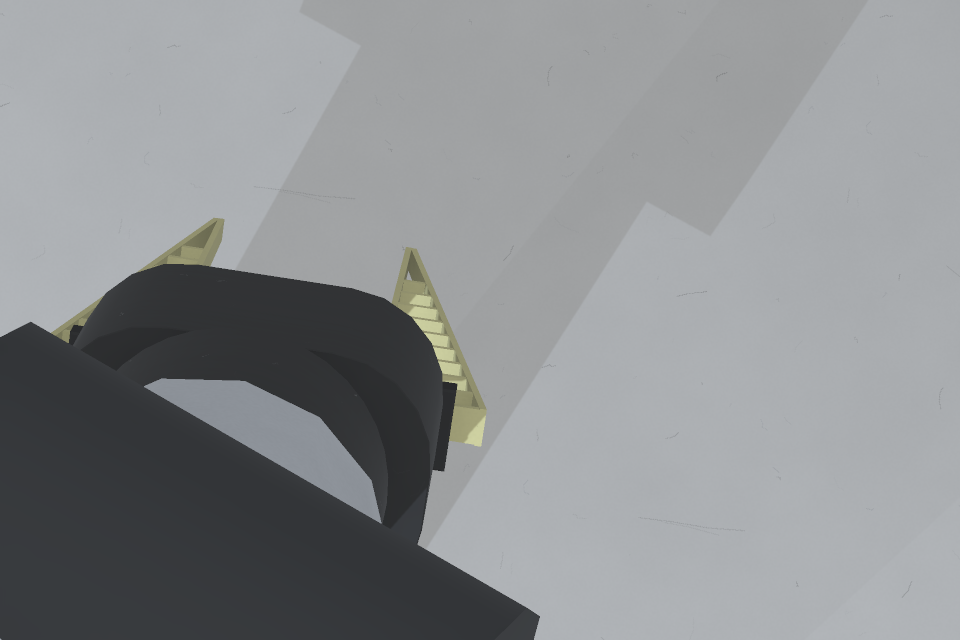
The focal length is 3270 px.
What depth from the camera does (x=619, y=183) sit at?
1042 mm

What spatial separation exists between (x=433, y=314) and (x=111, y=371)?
237 millimetres

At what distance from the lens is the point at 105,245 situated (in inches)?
40.76

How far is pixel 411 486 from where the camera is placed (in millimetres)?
669

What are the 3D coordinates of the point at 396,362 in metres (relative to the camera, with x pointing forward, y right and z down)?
(0.674, -0.017, 0.009)

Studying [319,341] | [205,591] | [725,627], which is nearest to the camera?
[205,591]

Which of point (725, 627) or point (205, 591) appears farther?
point (725, 627)

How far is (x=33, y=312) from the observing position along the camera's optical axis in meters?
1.03

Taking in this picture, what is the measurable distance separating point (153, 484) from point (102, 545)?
0.051 ft

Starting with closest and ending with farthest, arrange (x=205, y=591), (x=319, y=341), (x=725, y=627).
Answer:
(x=205, y=591) → (x=319, y=341) → (x=725, y=627)

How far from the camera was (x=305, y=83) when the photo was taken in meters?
1.05

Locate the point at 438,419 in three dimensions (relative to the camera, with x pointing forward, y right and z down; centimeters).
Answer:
(69.7, -0.9, 2.1)

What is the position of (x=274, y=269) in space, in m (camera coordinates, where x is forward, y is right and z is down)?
(1.032, -0.065, -0.016)

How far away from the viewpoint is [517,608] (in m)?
0.54

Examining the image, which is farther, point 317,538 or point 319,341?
point 319,341

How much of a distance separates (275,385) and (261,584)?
0.362ft

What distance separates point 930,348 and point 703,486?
3.35 inches

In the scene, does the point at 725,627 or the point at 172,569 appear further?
the point at 725,627

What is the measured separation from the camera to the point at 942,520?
100.2cm

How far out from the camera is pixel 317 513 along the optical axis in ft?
1.78

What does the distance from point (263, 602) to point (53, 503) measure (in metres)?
0.04

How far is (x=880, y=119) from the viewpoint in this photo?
3.444 ft

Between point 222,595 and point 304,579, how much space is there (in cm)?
1.4
